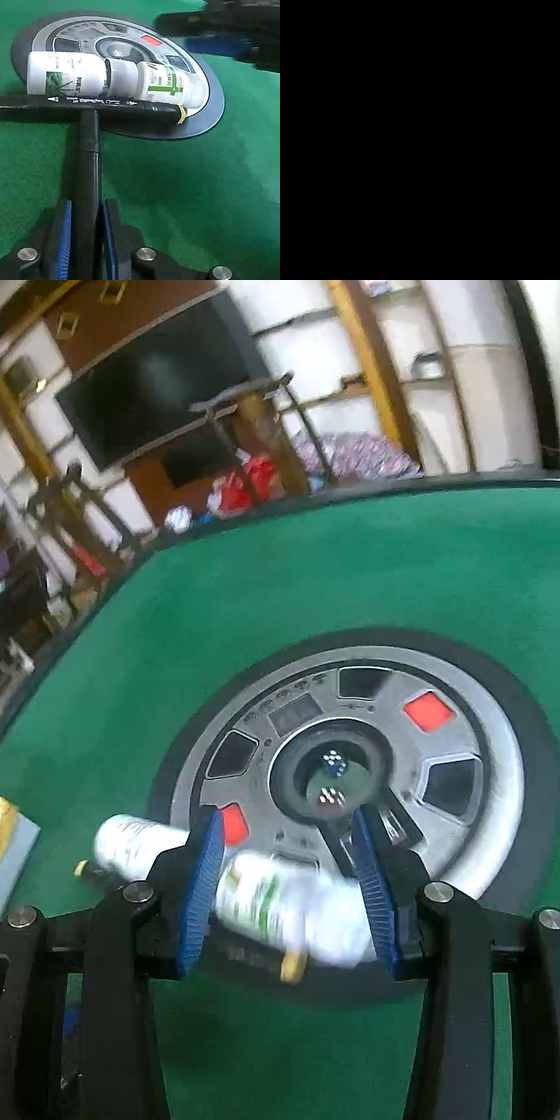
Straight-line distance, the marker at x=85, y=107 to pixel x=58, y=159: 0.039 metres.
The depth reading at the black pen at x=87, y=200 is 0.113 metres.
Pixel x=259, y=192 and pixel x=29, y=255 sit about 0.171 metres from each other.
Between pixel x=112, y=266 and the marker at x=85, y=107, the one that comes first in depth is pixel x=112, y=266.
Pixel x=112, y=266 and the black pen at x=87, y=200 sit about 0.045 metres from each other.
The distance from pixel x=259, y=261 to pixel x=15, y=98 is 0.190 metres.
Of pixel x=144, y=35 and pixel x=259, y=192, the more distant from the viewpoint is pixel x=144, y=35.
